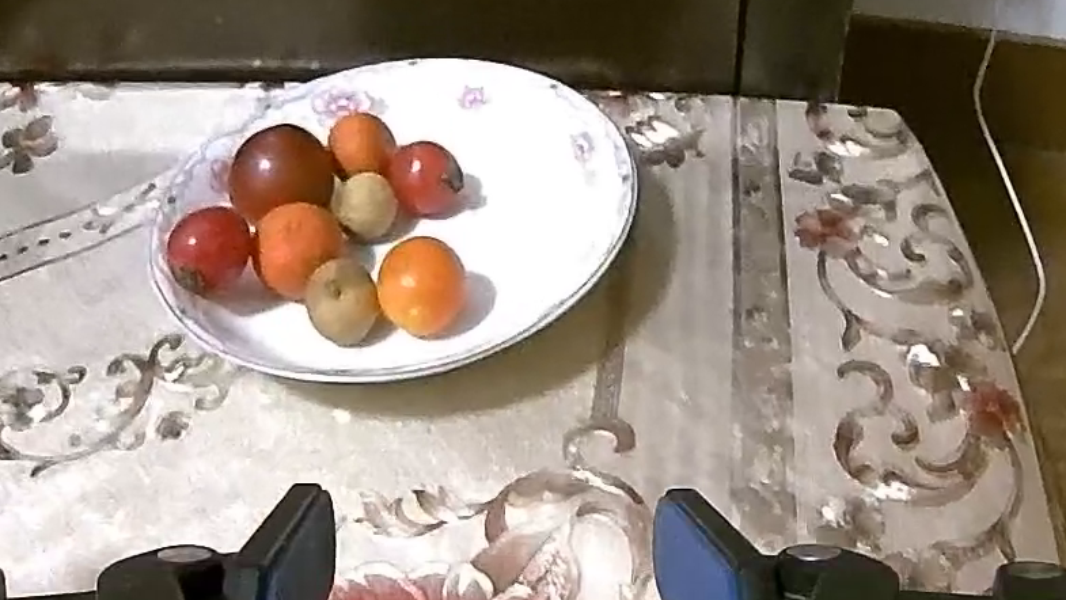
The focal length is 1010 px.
right or left: where does the dark red round tomato at pixel column 207, row 249 have to go to get to the white flowered plate at pixel column 546, row 212?
right
Estimate the width of the dark red round tomato at pixel column 207, row 249: is it below 1.7cm?
nope
